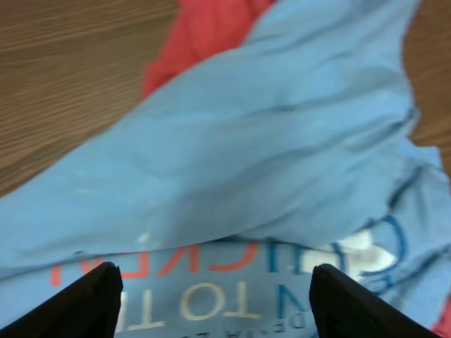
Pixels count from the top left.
Question: in my own camera frame should I move up or down so I'm pointing straight at the red garment at (212, 23)
Answer in a sentence.
Answer: To point straight at the red garment at (212, 23), the robot's hand shifts in its camera picture up.

Question: Distance the end effector must still advance to draw even with the red garment at (212, 23)? Answer in a sentence.
Answer: For the fingertips to be even with the red garment at (212, 23), the arm must advance 275 mm.

Question: teleop check: sideways distance from claw to the red garment at (212, 23)? Answer in a sentence.
Answer: The left/right displacement of the red garment at (212, 23) relative to the tool tip is 4 mm to the left.

